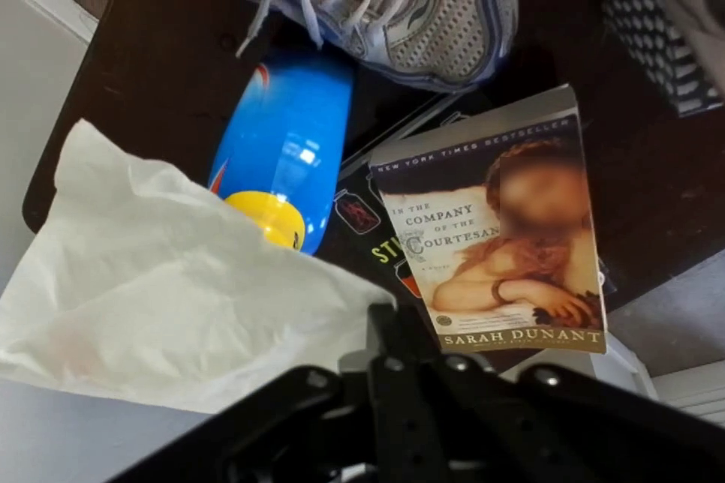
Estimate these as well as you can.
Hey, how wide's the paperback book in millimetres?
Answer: Just about 131 millimeters.
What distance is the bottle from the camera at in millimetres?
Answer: I'd estimate 307 millimeters.
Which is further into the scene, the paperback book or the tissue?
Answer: Looks like the paperback book.
